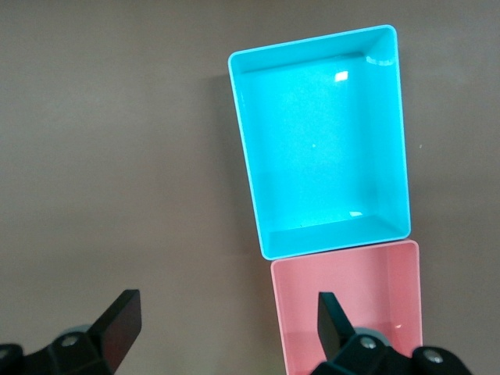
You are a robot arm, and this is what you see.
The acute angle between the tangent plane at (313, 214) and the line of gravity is 89 degrees.
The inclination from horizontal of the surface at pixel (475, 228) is 0 degrees.
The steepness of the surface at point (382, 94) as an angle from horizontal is 87 degrees.
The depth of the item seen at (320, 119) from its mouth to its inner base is 0.10 m.
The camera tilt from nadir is 10 degrees.
